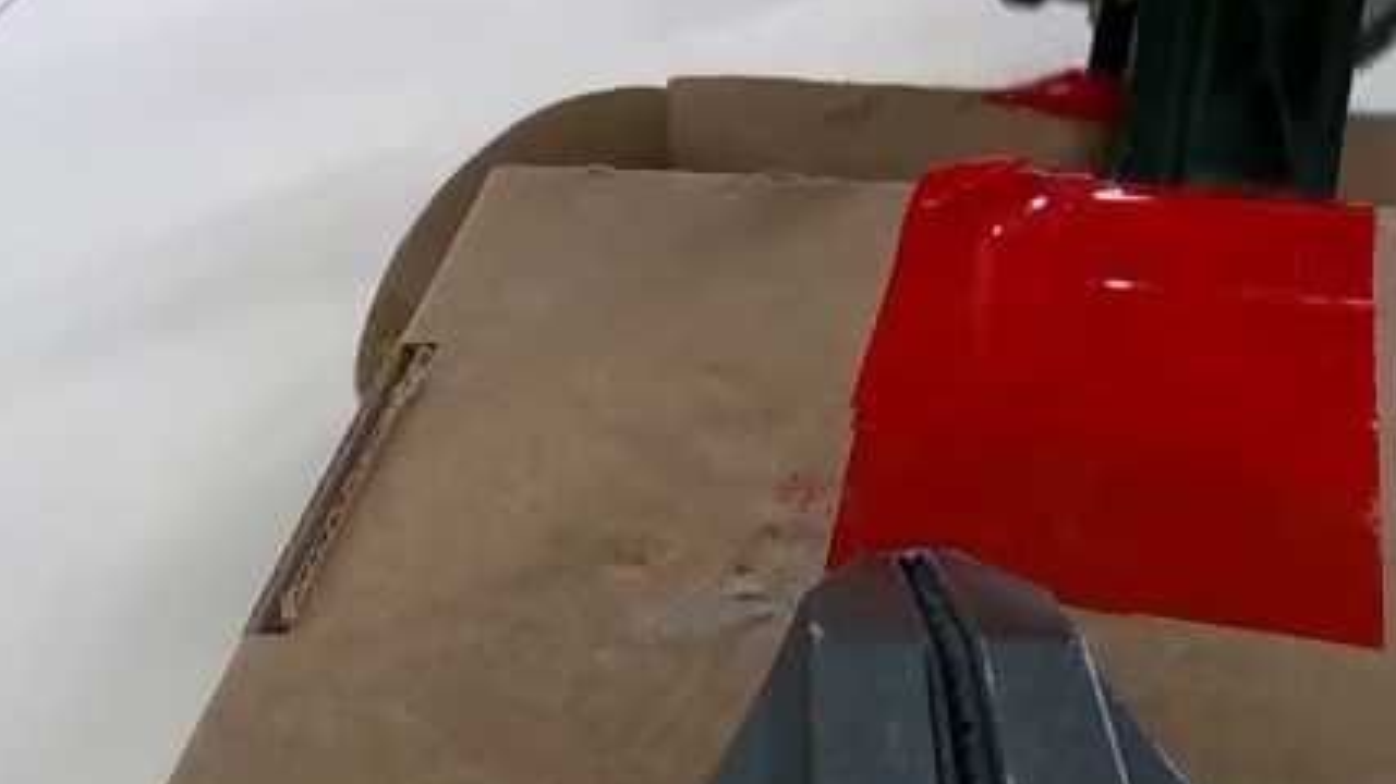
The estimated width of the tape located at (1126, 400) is 47mm.
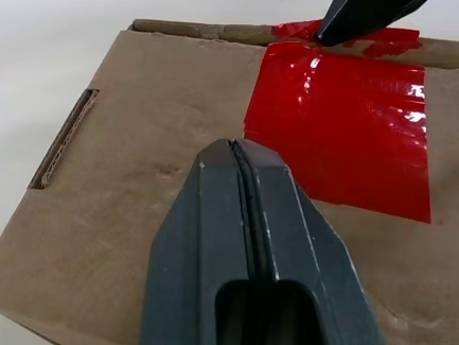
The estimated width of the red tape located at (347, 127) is 47mm.
